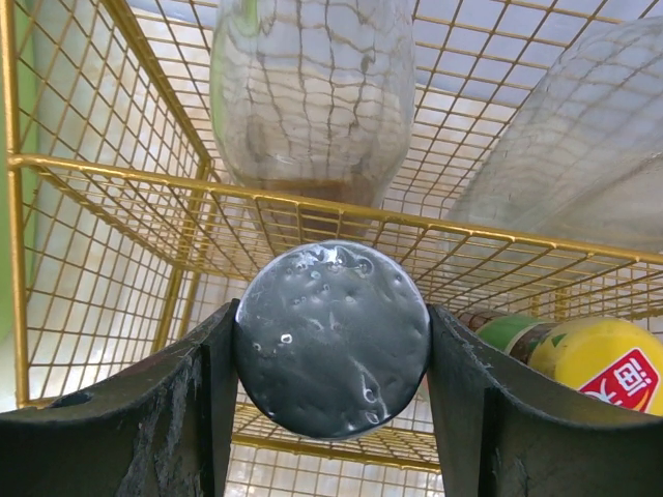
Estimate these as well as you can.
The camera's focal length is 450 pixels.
Prompt: Give the depth of the basket @ (x=116, y=173) relative to the camera. I need it in mm.
Response: 136mm.

Prompt: Please tell me the depth of pixel (x=495, y=358) as seen from the camera. I need it in mm.
Response: 96mm.

Prompt: How far does the camera sit from pixel (x=169, y=181)? I need it in mm.
Response: 134mm.

Prompt: whats closer to the camera pixel (x=138, y=343) or pixel (x=204, y=189)
Response: Pixel (x=204, y=189).

Prompt: Depth reading at pixel (x=559, y=341)? I need it in mm.
Response: 109mm.

Prompt: How far back from the lens is pixel (x=282, y=471)? I need it in mm.
Response: 301mm.

